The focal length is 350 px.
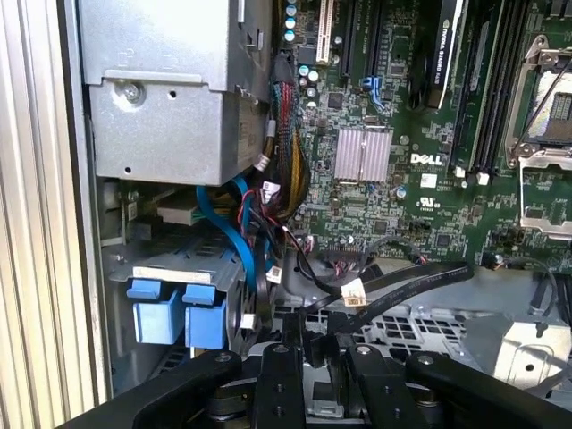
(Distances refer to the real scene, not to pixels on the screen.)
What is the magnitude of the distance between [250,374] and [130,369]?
16.9 centimetres

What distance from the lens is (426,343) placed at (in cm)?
30.4

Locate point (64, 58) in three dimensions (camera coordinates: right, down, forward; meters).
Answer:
(-0.097, -0.070, 0.153)

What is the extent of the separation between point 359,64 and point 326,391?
0.258 meters

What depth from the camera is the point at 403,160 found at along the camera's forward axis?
0.986ft

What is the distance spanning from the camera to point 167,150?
0.166m

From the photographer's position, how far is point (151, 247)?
0.231 metres

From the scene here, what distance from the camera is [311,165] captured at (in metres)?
0.306

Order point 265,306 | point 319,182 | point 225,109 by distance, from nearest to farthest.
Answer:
1. point 225,109
2. point 265,306
3. point 319,182

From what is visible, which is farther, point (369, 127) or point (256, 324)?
point (369, 127)

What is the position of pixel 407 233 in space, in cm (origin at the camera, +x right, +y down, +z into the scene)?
(10.8, 1.4, 31.8)

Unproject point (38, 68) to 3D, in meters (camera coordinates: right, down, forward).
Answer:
(-0.108, -0.065, 0.152)

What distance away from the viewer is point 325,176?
30.8 centimetres

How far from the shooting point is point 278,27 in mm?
272

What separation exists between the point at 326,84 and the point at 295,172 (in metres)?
0.100

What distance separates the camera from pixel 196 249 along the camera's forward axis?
0.240 meters

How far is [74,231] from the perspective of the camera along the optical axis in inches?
6.83

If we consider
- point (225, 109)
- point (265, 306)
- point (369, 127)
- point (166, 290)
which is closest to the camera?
point (225, 109)

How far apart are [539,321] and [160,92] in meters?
0.286

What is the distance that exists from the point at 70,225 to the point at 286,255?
0.202m

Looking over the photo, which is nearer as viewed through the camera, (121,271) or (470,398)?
(470,398)

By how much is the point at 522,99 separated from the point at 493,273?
0.519 ft
